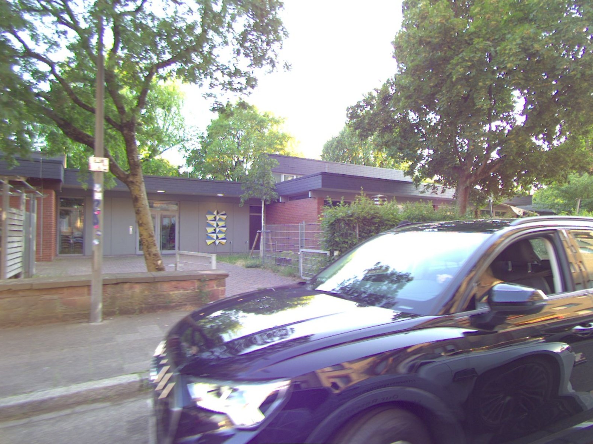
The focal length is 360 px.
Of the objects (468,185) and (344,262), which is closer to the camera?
(344,262)

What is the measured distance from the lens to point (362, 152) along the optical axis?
202 ft

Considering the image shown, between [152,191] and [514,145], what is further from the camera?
[152,191]

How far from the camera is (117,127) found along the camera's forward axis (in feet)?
24.4

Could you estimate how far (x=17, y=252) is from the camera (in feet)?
29.0

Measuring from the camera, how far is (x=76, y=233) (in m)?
17.2

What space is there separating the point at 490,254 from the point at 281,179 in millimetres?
17345

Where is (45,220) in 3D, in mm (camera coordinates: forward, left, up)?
(14282, 9792, 54)

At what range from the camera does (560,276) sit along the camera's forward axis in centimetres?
227

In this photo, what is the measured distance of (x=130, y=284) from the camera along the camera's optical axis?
239 inches

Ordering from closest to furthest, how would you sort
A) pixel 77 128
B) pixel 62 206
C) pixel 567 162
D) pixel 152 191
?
pixel 77 128, pixel 567 162, pixel 62 206, pixel 152 191

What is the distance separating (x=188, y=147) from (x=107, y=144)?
38783mm

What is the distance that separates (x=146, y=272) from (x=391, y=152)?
10.8 meters

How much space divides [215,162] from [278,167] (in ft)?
47.4

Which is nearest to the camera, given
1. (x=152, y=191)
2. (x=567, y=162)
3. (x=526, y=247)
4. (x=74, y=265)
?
(x=526, y=247)

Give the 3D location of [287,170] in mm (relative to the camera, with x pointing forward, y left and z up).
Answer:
(23091, 559, 3141)

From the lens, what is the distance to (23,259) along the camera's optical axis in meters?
9.57

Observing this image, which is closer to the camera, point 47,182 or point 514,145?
point 514,145

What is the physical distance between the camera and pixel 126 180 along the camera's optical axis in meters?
7.66

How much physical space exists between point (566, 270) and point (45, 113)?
8.44 meters

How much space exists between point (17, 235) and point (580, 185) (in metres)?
28.9

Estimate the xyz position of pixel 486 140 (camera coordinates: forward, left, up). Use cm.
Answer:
(1037, -538, 224)

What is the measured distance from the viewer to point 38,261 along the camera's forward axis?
44.1ft
